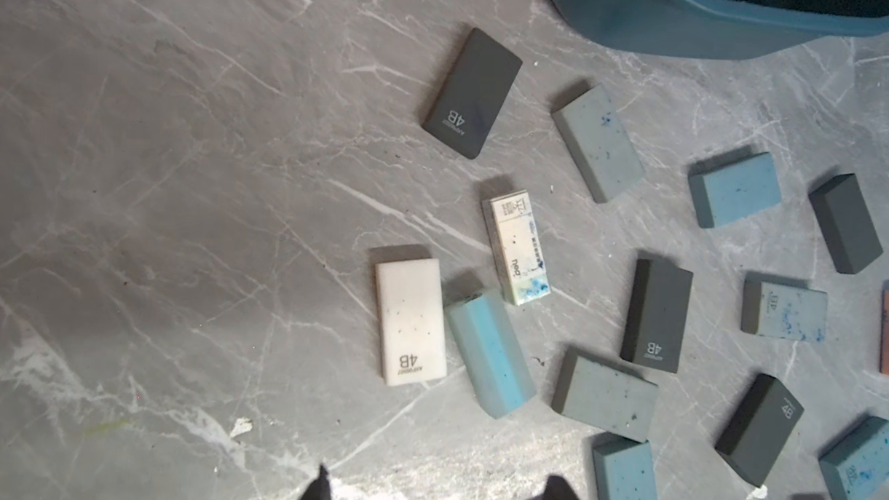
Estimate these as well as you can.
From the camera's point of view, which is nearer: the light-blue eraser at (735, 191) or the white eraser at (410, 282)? Should be the white eraser.
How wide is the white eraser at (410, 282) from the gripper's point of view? It measures about 24 mm.
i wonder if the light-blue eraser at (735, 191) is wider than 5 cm No
